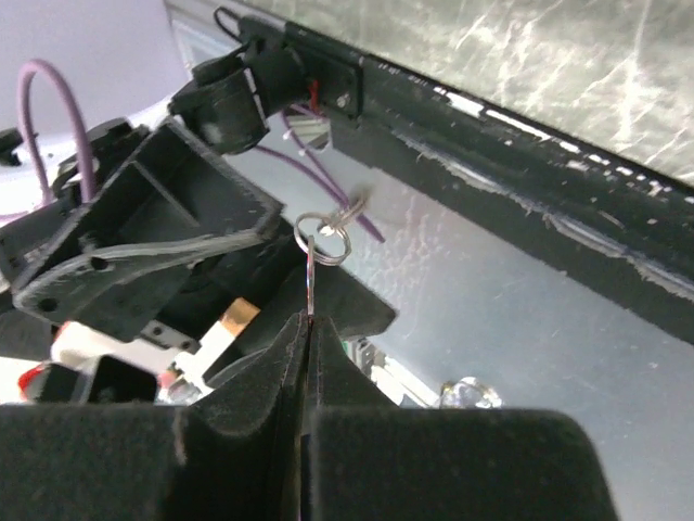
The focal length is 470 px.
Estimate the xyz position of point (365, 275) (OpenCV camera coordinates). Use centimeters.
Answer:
(2.7, 2.1, 69.5)

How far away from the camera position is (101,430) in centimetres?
3.2

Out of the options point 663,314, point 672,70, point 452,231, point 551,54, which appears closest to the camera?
point 672,70

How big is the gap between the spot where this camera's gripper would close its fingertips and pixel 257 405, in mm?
76

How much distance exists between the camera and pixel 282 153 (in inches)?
25.83

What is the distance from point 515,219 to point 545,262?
4.7 cm

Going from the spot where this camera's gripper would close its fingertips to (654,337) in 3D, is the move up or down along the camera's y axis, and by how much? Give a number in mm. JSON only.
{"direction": "down", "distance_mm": 44}

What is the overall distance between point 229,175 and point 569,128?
0.272m

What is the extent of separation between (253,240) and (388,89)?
34.0 centimetres

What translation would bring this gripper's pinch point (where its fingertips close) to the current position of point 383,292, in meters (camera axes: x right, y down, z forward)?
(0.063, 0.028, 0.537)

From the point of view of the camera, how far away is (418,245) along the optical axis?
0.556 metres

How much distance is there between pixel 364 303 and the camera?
0.218 meters

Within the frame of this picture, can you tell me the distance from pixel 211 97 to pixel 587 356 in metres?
0.432

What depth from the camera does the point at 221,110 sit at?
441 millimetres

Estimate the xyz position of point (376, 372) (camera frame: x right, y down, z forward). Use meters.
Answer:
(0.055, 0.211, 0.889)

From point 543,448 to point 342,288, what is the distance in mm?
198

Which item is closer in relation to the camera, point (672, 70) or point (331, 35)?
point (672, 70)

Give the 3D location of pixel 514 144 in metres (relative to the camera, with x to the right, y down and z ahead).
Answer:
(0.135, -0.093, 0.383)

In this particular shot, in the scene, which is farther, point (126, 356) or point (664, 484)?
point (664, 484)

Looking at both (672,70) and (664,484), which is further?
(664,484)

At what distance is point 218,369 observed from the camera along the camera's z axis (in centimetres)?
25.4

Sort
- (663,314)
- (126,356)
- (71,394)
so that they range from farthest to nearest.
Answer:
(663,314), (126,356), (71,394)

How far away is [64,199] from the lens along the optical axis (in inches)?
11.05

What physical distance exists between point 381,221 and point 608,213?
27.5cm

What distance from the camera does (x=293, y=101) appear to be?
51.3cm

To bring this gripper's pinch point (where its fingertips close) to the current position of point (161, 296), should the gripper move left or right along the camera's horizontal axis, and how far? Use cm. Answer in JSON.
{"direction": "left", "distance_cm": 8.0}

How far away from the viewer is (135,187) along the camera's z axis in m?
0.193
